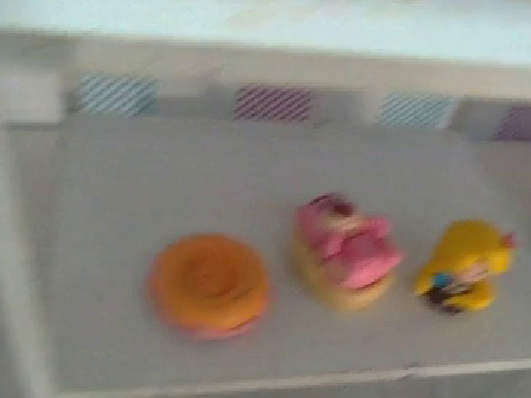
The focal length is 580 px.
* **viewer distance to the orange disc:** 11 in
* **the orange disc - width:** 2 in
* **the yellow duck near (472, 250) distance to camera:** 11 in
